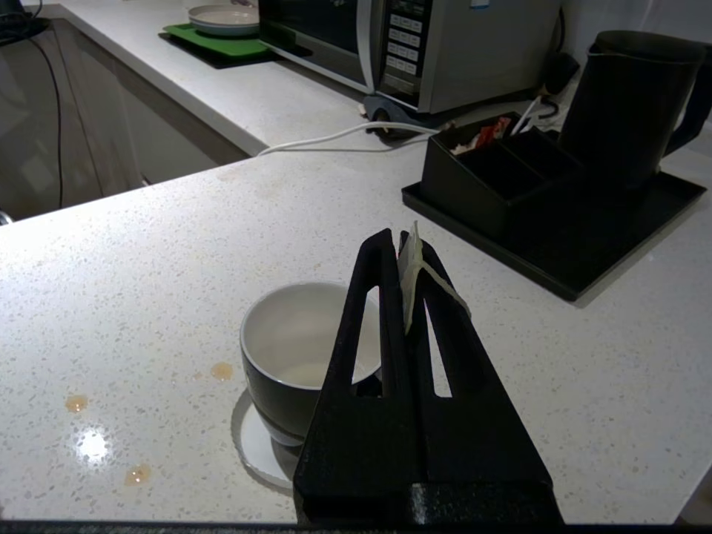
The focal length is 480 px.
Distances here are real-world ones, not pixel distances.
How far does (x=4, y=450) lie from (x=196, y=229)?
27.5 centimetres

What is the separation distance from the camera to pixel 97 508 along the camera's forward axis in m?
0.296

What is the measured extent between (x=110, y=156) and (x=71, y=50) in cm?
34.6

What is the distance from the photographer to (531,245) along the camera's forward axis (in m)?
0.536

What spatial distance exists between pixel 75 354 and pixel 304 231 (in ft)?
0.838

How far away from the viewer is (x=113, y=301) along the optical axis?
437 mm

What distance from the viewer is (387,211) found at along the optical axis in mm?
585

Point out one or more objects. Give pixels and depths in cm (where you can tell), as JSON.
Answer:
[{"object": "black organiser", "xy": [488, 170], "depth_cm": 55.7}, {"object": "black tray", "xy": [569, 245], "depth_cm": 54.5}, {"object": "microwave", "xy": [443, 44], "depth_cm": 70.6}, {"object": "black kettle", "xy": [628, 104], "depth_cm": 55.8}, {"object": "tea bag", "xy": [409, 270]}, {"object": "cup", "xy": [295, 349], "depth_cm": 34.7}]

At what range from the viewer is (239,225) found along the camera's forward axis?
21.38 inches

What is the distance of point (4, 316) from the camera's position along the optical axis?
1.359 ft

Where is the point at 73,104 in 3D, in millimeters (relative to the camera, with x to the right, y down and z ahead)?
(-901, -519, 1540)

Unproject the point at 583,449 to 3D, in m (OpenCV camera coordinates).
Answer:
(0.165, 0.133, 0.348)

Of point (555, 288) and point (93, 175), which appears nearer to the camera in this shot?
point (555, 288)

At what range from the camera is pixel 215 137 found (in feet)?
2.958

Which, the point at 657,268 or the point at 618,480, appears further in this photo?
the point at 657,268

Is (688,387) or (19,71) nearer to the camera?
(688,387)

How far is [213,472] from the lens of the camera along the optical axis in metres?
0.320

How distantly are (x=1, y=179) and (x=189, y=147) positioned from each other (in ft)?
2.969
